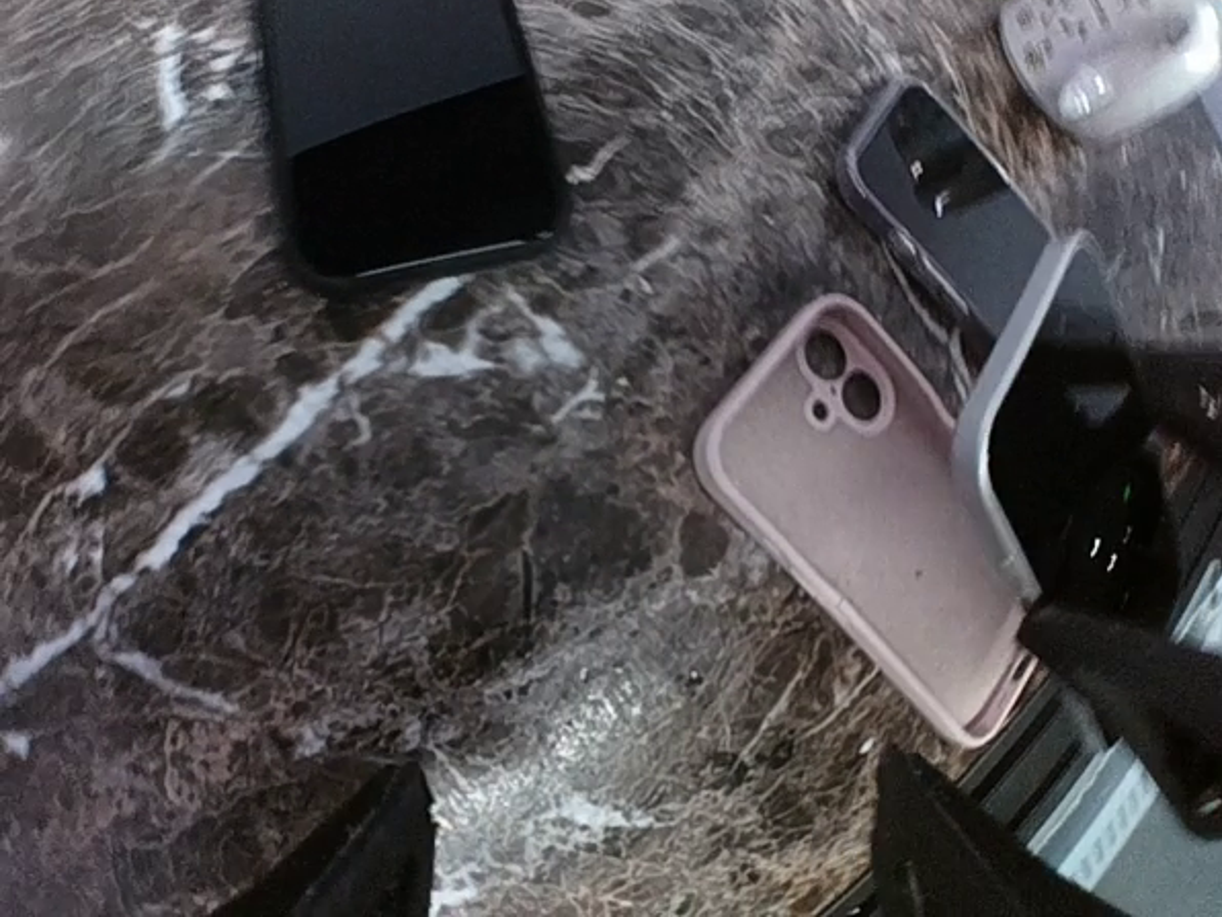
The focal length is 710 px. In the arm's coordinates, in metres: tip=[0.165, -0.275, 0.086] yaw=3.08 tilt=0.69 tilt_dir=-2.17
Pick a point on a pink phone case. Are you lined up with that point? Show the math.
Pink phone case: pixel (849, 501)
Where the gripper would land if lowered vertically: (527, 695)
Error right in the picture ≈ 0.099 m
Error up in the picture ≈ 0.049 m
Picture right, in the arm's axes = (cos(yaw), sin(yaw)) = (cos(3.08), sin(3.08)) = (-0.998, 0.062)
Picture up, in the arm's axes = (-sin(yaw), cos(yaw)) = (-0.062, -0.998)
Move = error right · picture right + error up · picture up = 0.099 · (-0.998, 0.062) + 0.049 · (-0.062, -0.998) = (-0.102, -0.043) m
Target = tip + move = (0.165, -0.275) + (-0.102, -0.043) = (0.063, -0.318) m
Distance to move = √((-0.102)² + (-0.043)²) = 0.111 m
Lined up (within 0.02 m)? 0.111 ≥ 0.02, so no
